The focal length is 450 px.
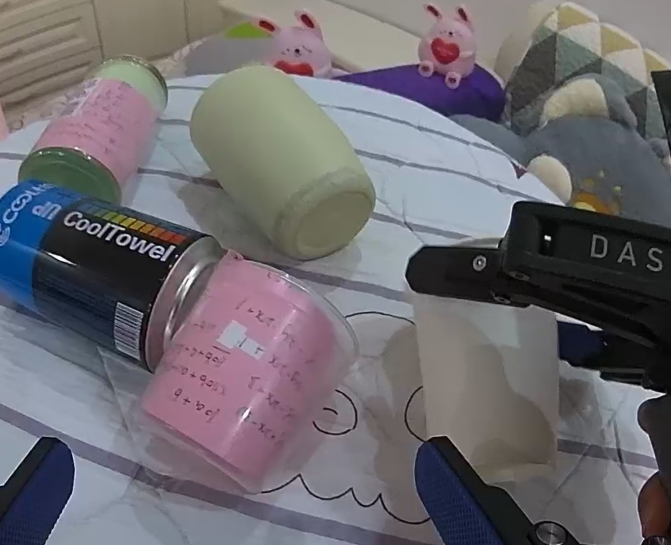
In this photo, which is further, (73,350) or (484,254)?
(73,350)

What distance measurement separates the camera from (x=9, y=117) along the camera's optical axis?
54.11 inches

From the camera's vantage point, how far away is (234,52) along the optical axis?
1.106 metres

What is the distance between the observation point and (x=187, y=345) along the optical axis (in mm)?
142

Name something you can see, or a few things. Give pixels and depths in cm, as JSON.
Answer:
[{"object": "pale green cup", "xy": [280, 167], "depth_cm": 21.5}, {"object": "pink paper liner", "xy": [243, 377], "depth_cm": 13.6}]

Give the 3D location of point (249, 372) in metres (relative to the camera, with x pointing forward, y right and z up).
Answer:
(0.138, -0.027, -0.032)

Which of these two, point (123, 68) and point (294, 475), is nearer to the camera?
point (294, 475)

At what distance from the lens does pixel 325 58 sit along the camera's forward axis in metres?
0.619

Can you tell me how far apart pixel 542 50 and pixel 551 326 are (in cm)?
87.5

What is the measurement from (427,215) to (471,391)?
0.152 meters

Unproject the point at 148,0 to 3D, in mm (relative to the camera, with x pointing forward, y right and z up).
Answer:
(1520, -712, 1192)

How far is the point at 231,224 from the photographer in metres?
0.258

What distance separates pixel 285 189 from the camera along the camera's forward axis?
21.1 cm

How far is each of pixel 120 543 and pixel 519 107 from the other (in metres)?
0.976

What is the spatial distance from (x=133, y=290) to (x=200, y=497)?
8.7cm

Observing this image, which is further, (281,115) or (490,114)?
(490,114)

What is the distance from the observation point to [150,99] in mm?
273

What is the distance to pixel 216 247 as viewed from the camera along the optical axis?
0.180m
